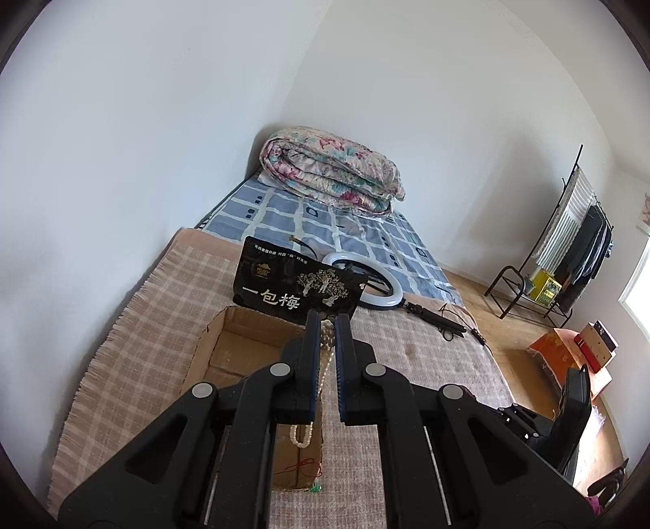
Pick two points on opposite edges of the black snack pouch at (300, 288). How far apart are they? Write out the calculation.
Actual span ≈ 23.3 cm
Endpoints: (237, 268), (356, 306)
Span in pixels = √((356 - 237)² + (306 - 268)²) = 125 px
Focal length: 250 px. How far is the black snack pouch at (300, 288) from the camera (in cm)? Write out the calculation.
Depth = focal length · actual span / span in pixels = 250 · 23.3 / 125 = 46.6 cm
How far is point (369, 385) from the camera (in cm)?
7.2
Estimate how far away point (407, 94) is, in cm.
134.4
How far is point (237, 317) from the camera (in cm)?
38.4
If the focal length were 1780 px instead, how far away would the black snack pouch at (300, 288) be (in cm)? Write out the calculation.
Depth = focal length · actual span / span in pixels = 1780 · 23.3 / 125 = 331.8 cm
